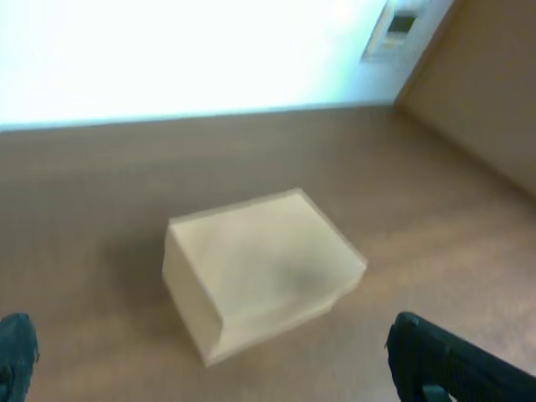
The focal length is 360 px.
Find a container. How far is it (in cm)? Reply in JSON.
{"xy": [261, 268], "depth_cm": 39.1}
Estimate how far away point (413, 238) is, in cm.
63.5
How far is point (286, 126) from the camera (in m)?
0.84
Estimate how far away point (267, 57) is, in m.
0.79
